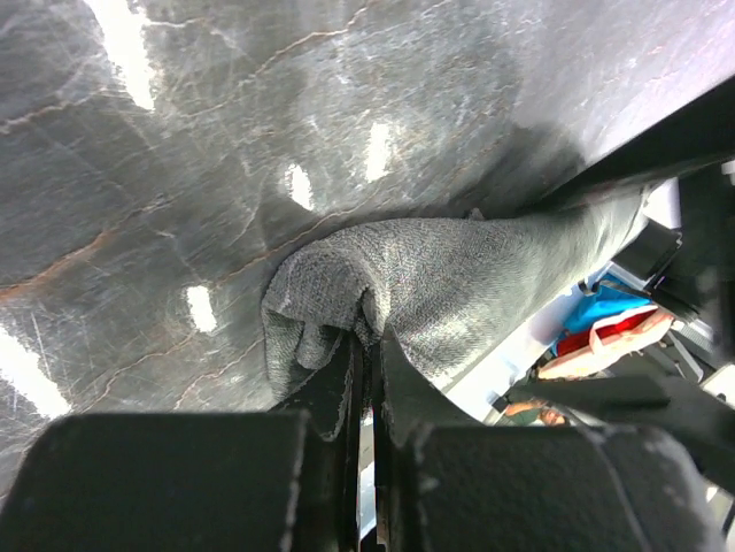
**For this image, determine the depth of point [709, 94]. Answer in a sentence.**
The camera is 13.3 centimeters from point [709, 94].

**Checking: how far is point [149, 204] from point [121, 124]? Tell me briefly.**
Roughly 1.7 centimeters in a straight line.

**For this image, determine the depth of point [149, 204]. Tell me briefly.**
About 8.6 centimeters.

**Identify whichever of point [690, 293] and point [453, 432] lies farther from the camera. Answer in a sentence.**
My answer is point [690, 293].

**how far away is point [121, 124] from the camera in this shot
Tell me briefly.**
Roughly 7.3 centimeters.

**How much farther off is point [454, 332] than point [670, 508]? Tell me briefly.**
Around 13.6 centimeters deeper.

